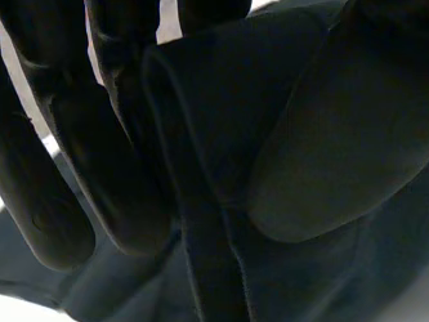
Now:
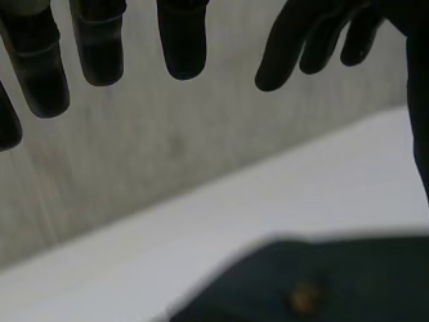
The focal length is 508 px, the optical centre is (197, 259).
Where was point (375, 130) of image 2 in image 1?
out of view
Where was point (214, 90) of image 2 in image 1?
out of view
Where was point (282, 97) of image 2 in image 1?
out of view
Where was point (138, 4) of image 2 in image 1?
out of view
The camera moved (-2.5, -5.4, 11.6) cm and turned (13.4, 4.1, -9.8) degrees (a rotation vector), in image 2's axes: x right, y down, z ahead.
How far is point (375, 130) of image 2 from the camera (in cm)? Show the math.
Same point in image 1: out of view, so can't triangulate
Estimated depth ~ 82.1 cm
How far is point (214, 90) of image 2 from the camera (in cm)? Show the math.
Same point in image 1: out of view, so can't triangulate
Estimated depth ~ 73.7 cm
